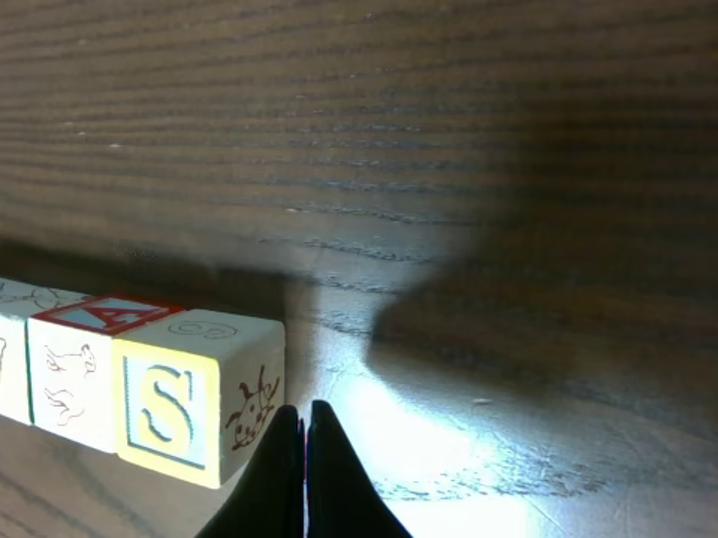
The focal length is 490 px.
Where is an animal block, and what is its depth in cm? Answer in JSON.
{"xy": [72, 329], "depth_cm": 11.2}
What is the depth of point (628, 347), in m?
0.09
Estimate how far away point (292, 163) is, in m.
0.12
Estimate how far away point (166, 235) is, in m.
0.14
